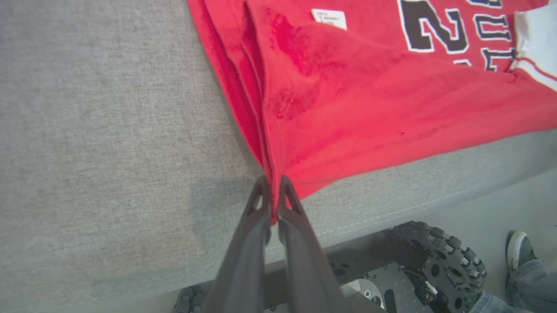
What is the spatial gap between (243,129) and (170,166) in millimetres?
45

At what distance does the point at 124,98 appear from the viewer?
0.107m

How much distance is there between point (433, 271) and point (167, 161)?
524 millimetres

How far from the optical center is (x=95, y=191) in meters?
0.104

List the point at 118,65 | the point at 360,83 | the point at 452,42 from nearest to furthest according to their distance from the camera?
the point at 118,65
the point at 360,83
the point at 452,42

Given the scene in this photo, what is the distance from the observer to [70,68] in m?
0.099

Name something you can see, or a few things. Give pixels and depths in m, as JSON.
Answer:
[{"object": "garment", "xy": [370, 109], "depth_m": 0.146}]

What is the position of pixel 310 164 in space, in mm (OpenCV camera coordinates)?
(20, -1, 135)

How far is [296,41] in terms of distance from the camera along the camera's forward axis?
0.404 ft

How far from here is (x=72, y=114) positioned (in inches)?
3.92

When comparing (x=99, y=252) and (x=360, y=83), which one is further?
(x=360, y=83)

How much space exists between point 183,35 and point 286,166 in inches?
3.66

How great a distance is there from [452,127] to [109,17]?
9.51 inches

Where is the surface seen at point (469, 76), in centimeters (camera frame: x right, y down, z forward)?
(15.8, -7.4, 17.0)

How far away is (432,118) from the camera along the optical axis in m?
0.165

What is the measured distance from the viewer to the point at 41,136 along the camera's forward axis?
96 millimetres

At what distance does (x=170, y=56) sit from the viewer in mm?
113
